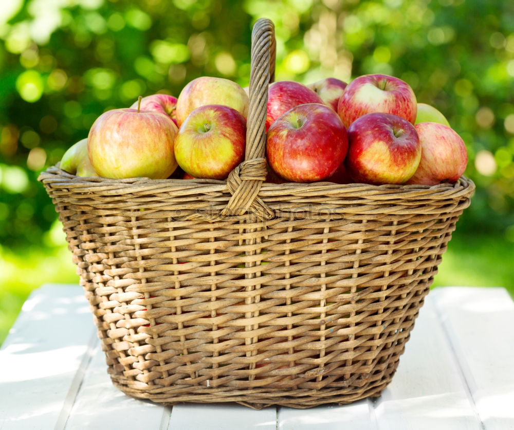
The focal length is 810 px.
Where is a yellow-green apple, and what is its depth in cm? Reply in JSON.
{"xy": [132, 144], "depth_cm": 75.2}
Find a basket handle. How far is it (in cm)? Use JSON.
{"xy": [255, 129], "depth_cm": 70.3}
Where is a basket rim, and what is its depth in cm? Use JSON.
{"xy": [265, 190], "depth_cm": 70.2}
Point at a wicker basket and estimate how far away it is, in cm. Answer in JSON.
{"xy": [255, 275], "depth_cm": 72.5}
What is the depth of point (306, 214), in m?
0.711
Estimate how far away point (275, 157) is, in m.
0.731
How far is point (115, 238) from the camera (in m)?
0.732
